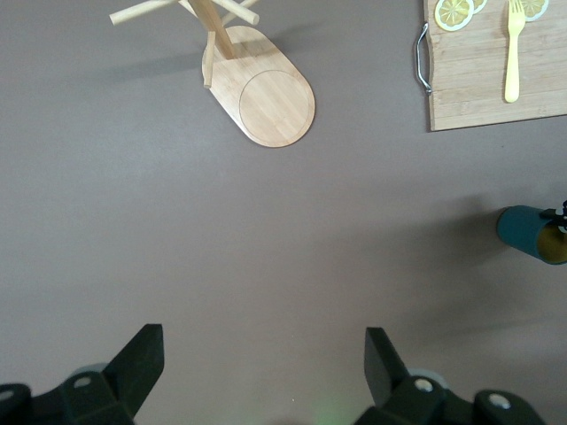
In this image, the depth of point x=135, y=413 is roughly 124 millimetres.
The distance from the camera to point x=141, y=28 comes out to 572 millimetres.
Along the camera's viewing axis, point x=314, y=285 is 644 millimetres out.
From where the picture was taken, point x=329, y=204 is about 620 millimetres away.
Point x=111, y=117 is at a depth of 594 millimetres.
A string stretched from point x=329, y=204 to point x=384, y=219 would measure 106 millimetres.
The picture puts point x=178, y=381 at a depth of 673 millimetres.
